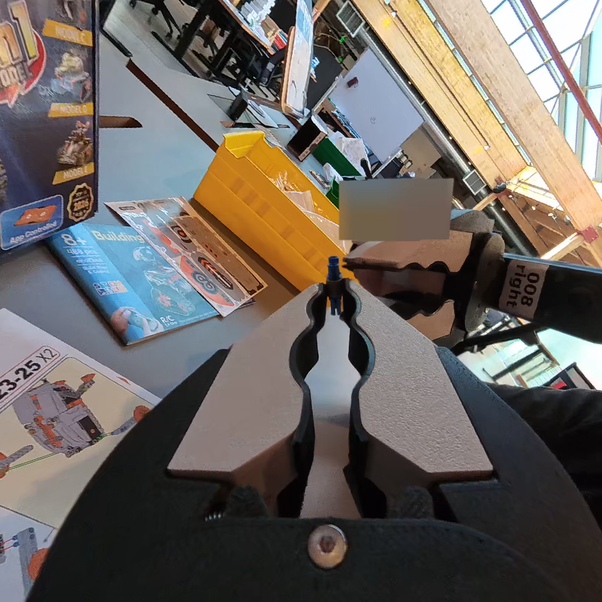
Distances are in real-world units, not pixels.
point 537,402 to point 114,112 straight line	69.2 cm
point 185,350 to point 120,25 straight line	404.0 cm
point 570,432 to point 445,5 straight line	669.1 cm
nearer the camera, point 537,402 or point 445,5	point 537,402
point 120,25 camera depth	321.3 cm
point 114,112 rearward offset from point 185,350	20.0 cm
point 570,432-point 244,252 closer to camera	point 570,432
